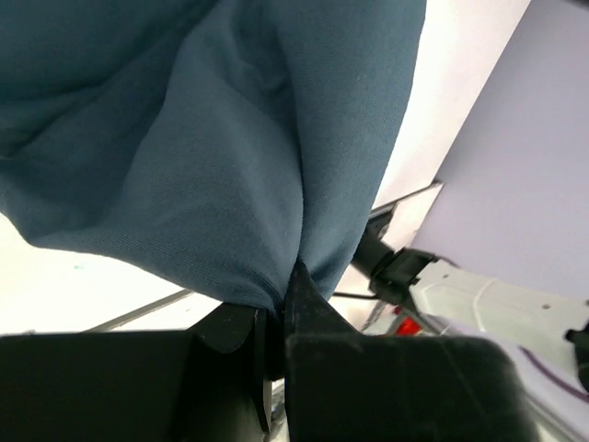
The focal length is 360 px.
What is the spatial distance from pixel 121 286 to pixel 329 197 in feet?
0.74

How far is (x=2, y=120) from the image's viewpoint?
0.17 meters

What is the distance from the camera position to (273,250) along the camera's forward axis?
11.5 centimetres

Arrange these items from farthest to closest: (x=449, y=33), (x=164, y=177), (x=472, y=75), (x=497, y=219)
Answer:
(x=497, y=219)
(x=472, y=75)
(x=449, y=33)
(x=164, y=177)

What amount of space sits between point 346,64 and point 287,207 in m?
0.07

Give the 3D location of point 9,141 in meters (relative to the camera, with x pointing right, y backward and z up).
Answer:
(-0.139, -0.172, 0.041)

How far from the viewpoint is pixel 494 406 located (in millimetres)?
29

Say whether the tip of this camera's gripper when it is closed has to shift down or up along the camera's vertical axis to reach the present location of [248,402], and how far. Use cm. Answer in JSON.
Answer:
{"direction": "down", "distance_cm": 2.2}

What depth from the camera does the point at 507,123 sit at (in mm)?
647

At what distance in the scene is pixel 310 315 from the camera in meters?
0.09

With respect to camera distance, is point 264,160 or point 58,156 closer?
point 264,160

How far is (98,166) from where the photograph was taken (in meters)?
0.19

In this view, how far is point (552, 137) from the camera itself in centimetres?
60.9

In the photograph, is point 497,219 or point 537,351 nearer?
point 537,351

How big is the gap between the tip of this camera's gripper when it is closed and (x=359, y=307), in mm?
810

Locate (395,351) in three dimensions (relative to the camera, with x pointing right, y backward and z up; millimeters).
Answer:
(9, -32, -11)

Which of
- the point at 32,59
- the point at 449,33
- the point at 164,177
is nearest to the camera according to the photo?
the point at 164,177

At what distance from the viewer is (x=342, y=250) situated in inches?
6.58

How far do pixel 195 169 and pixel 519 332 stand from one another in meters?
0.38

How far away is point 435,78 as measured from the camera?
47.1cm

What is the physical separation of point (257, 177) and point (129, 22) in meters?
0.12

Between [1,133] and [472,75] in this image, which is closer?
[1,133]

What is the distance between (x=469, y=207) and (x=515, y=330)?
0.43 meters

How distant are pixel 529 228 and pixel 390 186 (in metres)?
0.31

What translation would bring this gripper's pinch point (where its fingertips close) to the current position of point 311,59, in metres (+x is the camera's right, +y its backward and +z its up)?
(0.012, 0.000, 0.086)

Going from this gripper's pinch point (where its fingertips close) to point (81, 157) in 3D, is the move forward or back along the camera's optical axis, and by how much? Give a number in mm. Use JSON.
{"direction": "forward", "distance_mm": 38}

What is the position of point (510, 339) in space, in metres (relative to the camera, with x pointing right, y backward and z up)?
(0.223, -0.373, -0.118)
